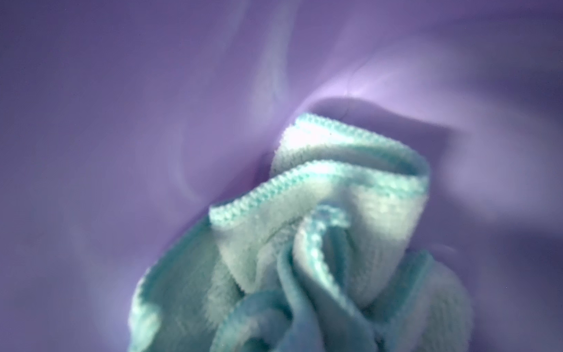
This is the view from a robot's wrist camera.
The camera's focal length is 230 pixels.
(1) Can you tell how far the point at [537, 201] is from the camera in inches?
Solution: approx. 3.0 in
(2) Distance of the point at [396, 98] from the lens in inches?
Solution: approx. 3.3 in
(3) Report the depth value at the point at [361, 111]. Give it in inches.
Solution: approx. 3.3 in
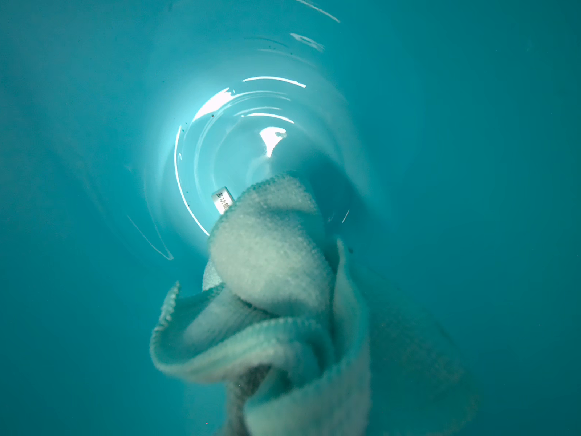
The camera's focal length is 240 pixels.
(4) Can you tell how far the point at [198, 154] is from the camera in inches?
Solution: approx. 5.8 in
(5) Distance of the point at [313, 114] from the lens in inches?
Solution: approx. 4.8 in
(6) Report the depth value at the point at [269, 56]. Give it in inches.
Solution: approx. 4.4 in
